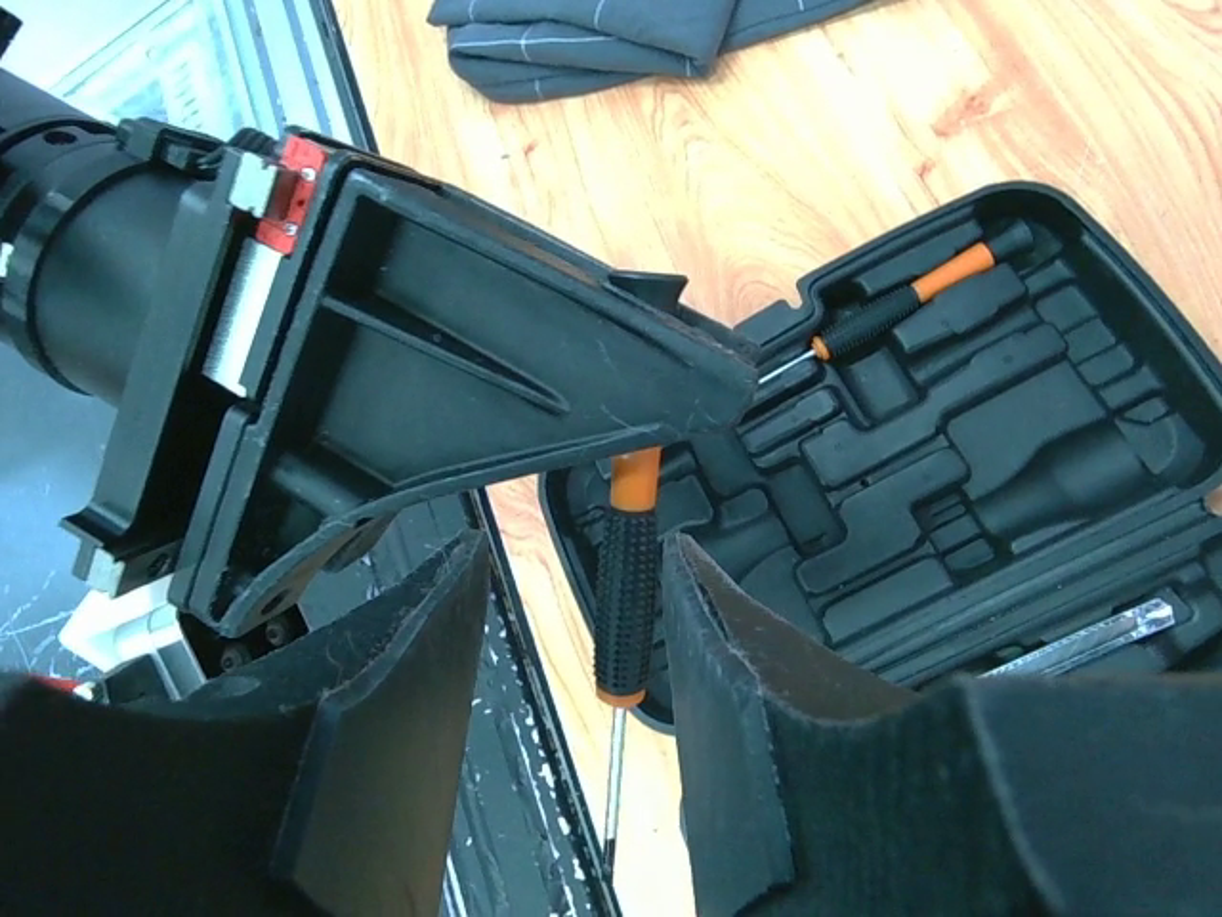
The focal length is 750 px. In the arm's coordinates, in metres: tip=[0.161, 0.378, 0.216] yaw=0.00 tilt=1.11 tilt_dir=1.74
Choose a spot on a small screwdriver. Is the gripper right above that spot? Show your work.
Small screwdriver: pixel (631, 558)
Where the gripper would land: (593, 555)
Gap right in the image ≈ 0.009 m
Gap up in the image ≈ -0.001 m
Image right, in the arm's axes = (cos(yaw), sin(yaw)) = (cos(0.00), sin(0.00)) = (1.000, 0.000)
Image up, in the arm's axes = (-sin(yaw), cos(yaw)) = (0.000, 1.000)
Move = gap right × image right + gap up × image up = 0.009 × (1.000, 0.000) + (-0.001) × (0.000, 1.000) = (0.009, -0.001) m
New position = tip + move = (0.161, 0.378) + (0.009, -0.001) = (0.170, 0.377) m
Length of the move = √(0.009² + (-0.001)²) = 0.009 m
Lined up (within 0.02 m)? 0.009 < 0.02, so yes
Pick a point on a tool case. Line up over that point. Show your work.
Tool case: pixel (948, 497)
Where the gripper would land: (593, 555)
Gap right in the image ≈ 0.091 m
Gap up in the image ≈ 0.035 m
Image right, in the arm's axes = (cos(yaw), sin(yaw)) = (cos(0.00), sin(0.00)) = (1.000, 0.000)
Image up, in the arm's axes = (-sin(yaw), cos(yaw)) = (0.000, 1.000)
Move = gap right × image right + gap up × image up = 0.091 × (1.000, 0.000) + 0.035 × (0.000, 1.000) = (0.091, 0.035) m
New position = tip + move = (0.161, 0.378) + (0.091, 0.035) = (0.252, 0.413) m
Length of the move = √(0.091² + 0.035²) = 0.097 m
Already lined up (within 0.02 m)? 0.097 ≥ 0.02, so no
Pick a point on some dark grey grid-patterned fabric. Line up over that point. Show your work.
Dark grey grid-patterned fabric: pixel (520, 48)
Where the gripper would land: (593, 555)
Gap right in the image ≈ -0.098 m
Gap up in the image ≈ 0.283 m
Image right, in the arm's axes = (cos(yaw), sin(yaw)) = (cos(0.00), sin(0.00)) = (1.000, 0.000)
Image up, in the arm's axes = (-sin(yaw), cos(yaw)) = (0.000, 1.000)
Move = gap right × image right + gap up × image up = -0.098 × (1.000, 0.000) + 0.283 × (0.000, 1.000) = (-0.098, 0.283) m
New position = tip + move = (0.161, 0.378) + (-0.098, 0.283) = (0.063, 0.661) m
Length of the move = √((-0.098)² + 0.283²) = 0.299 m
Already lined up (within 0.02 m)? 0.299 ≥ 0.02, so no
